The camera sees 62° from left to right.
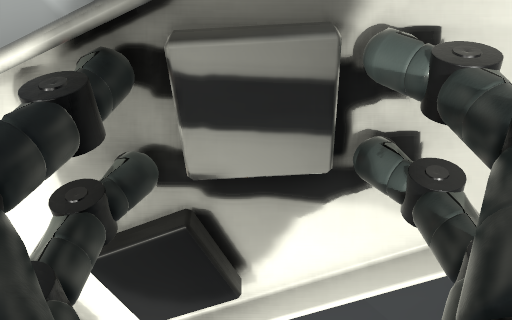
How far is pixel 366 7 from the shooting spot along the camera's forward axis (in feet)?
0.406

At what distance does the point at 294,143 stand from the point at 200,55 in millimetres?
41

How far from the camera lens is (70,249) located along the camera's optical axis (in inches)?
4.31

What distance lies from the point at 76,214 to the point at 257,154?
0.188 ft

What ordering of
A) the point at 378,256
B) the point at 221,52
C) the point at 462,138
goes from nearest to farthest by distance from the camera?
the point at 462,138 → the point at 221,52 → the point at 378,256

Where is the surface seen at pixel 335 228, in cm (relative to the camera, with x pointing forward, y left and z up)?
(17.7, -3.3, -2.9)

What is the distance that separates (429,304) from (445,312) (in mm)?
137

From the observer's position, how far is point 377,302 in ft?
0.702

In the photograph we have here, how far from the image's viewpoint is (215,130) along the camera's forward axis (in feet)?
0.436

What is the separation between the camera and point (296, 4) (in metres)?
0.123

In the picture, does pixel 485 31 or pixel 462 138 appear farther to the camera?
pixel 485 31

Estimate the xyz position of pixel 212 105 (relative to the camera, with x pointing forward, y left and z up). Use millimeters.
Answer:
(128, 13, 16)

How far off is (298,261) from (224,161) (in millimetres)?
72

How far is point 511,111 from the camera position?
0.081m

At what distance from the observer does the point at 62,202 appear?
0.402ft

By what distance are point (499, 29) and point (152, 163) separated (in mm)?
117

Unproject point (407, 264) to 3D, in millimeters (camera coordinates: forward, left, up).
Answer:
(182, -65, -45)

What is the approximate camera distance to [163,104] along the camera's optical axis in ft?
0.461

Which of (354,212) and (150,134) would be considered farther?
(354,212)

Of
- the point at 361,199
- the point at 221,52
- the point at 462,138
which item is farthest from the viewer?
the point at 361,199

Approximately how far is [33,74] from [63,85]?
0.140 ft

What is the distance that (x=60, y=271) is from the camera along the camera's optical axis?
104 millimetres

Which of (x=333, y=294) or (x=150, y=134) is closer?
(x=150, y=134)
